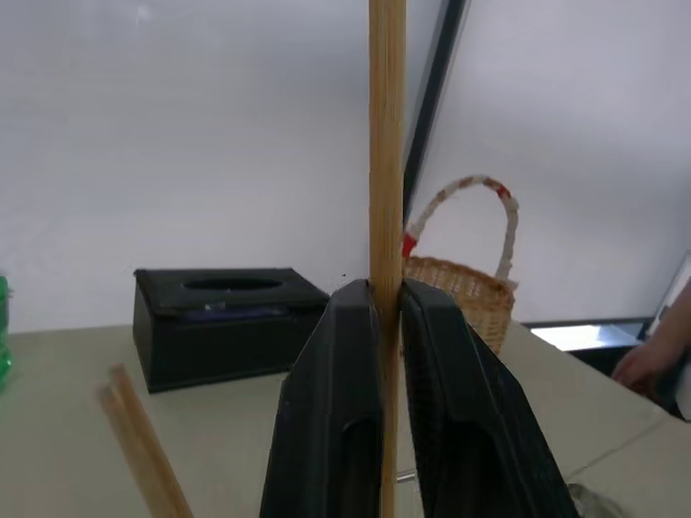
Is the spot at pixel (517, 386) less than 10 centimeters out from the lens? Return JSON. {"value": true}
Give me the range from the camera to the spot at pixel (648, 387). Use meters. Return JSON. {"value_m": 0.821}
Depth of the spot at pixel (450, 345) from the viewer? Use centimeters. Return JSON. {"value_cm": 6.9}
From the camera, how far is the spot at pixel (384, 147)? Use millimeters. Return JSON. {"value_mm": 89}
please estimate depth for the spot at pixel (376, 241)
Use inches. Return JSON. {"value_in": 3.8}
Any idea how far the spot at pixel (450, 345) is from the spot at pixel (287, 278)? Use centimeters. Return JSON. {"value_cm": 50.8}
